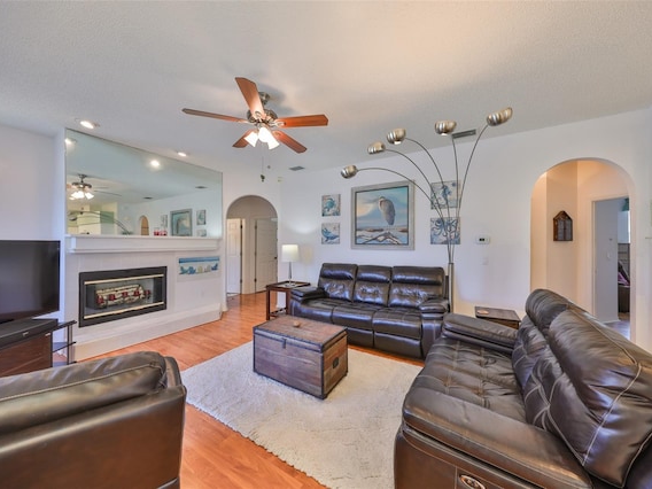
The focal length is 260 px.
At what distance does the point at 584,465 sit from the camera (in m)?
0.80

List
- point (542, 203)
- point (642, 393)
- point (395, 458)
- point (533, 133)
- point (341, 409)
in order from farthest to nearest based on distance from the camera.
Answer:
point (542, 203) > point (533, 133) > point (341, 409) > point (395, 458) > point (642, 393)

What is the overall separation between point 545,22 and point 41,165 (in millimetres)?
5149

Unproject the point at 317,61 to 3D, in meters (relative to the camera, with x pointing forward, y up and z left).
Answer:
(1.89, 1.33, 0.05)

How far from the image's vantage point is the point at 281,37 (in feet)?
5.53

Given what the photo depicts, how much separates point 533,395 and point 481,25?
6.93ft

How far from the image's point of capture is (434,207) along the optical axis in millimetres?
3668

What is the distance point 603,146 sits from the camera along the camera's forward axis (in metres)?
2.63

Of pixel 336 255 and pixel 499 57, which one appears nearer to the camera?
pixel 499 57

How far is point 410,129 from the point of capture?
3.01 meters

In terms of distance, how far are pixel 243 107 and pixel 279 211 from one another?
2.77m

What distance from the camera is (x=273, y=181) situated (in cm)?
518

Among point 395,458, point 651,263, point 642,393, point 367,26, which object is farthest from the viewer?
point 651,263

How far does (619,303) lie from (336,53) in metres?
6.46

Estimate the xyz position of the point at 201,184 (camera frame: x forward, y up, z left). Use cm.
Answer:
(468, 105, 214)

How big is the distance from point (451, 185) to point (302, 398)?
126 inches

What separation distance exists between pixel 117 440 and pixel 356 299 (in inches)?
121

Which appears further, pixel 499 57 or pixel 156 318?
pixel 156 318

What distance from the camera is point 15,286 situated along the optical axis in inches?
98.7

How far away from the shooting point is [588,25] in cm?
150

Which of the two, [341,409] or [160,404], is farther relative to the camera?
[341,409]

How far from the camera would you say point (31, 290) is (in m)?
2.61

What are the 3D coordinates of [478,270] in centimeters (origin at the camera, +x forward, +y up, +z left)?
(337, -35, -208)
